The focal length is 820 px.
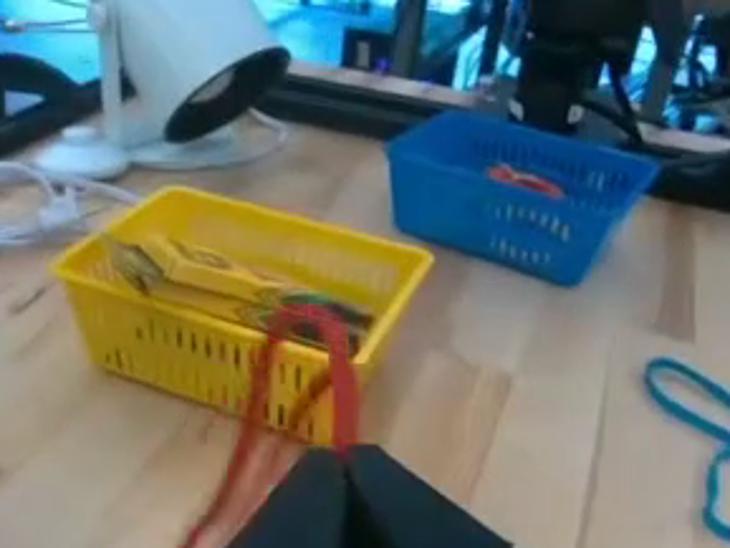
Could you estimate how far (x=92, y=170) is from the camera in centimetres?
56.5

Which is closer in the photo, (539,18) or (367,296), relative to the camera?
(367,296)

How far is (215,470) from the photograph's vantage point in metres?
0.34

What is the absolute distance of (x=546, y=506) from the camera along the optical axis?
0.35 m

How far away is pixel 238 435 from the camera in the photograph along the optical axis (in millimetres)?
358

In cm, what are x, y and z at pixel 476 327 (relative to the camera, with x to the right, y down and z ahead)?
(6.1, 3.0, 46.8)

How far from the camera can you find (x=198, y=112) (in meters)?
0.62

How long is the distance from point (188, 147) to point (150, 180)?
5.1cm

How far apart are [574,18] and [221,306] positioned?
0.39 m

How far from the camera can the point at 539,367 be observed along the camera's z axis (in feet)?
1.44

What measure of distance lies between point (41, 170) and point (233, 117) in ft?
0.52

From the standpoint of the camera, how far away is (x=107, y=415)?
0.36 m

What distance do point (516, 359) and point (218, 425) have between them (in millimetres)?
168

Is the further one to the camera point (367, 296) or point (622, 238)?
point (622, 238)

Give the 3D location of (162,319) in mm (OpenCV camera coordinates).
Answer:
(-88, 20, 346)

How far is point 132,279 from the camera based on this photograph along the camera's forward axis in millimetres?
343

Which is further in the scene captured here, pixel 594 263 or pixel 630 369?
pixel 594 263

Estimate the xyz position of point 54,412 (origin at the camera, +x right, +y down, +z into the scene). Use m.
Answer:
(-0.142, 0.063, 0.356)

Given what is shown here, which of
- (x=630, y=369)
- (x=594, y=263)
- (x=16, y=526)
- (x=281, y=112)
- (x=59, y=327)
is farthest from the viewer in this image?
(x=281, y=112)

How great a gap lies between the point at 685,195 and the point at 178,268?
18.52 inches

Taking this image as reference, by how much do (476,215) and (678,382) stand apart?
157 millimetres

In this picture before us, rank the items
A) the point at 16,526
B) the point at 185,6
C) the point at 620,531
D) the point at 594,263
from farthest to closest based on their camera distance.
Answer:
the point at 185,6 > the point at 594,263 > the point at 620,531 > the point at 16,526

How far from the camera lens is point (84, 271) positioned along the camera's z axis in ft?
1.20
